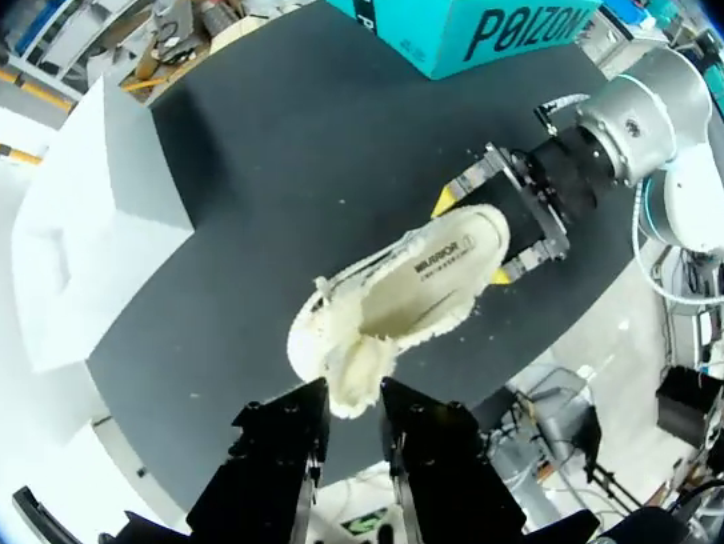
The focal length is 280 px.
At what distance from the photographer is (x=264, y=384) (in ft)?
1.019

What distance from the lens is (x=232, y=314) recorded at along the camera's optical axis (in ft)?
1.032

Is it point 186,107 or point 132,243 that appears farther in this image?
point 186,107

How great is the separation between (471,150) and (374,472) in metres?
1.254

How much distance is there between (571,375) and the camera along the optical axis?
0.799m

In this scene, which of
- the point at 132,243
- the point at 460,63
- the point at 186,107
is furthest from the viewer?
the point at 186,107

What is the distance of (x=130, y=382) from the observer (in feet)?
1.041

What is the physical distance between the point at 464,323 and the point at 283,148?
0.302m

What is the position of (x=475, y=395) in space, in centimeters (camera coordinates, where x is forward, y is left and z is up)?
(30.1, -14.0, -14.9)

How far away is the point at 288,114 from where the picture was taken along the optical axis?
1.051 ft

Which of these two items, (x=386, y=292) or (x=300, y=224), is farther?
(x=300, y=224)

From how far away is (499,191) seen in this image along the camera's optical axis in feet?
1.004

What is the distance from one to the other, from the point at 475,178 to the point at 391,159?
0.104 meters

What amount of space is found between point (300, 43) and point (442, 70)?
0.220 metres

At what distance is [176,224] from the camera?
0.284 m

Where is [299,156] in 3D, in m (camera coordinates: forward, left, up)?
(0.318, 0.075, 0.141)

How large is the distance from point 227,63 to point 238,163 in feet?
0.694

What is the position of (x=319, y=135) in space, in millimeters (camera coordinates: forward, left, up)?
(318, 52, 170)

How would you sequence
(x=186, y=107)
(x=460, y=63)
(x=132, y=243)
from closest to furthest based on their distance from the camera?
(x=132, y=243) < (x=460, y=63) < (x=186, y=107)

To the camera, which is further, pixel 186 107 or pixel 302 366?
pixel 186 107

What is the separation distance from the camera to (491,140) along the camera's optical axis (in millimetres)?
309

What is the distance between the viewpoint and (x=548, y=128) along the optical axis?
0.205 meters

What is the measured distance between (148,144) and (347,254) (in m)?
0.337
